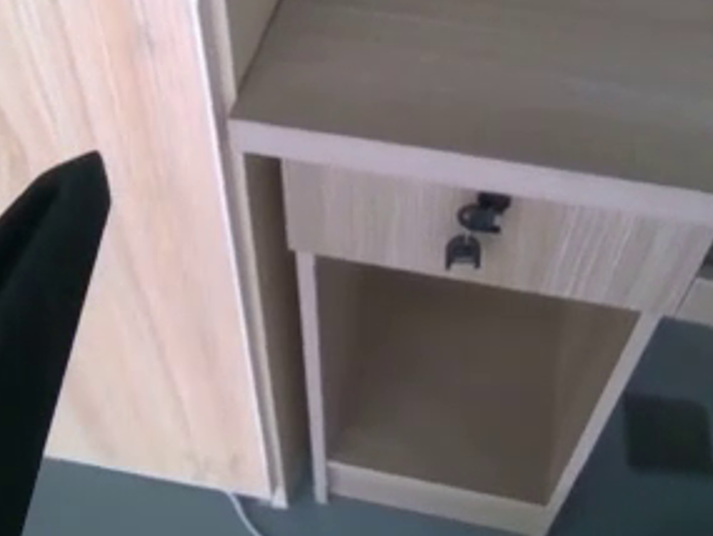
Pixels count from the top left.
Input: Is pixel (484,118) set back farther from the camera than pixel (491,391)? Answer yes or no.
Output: No.
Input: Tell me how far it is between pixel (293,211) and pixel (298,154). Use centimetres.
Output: 7.6
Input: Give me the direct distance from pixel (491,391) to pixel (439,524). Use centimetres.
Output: 18.5
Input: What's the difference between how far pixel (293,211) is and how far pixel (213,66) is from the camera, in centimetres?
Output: 10.1
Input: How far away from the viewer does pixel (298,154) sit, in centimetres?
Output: 52.1
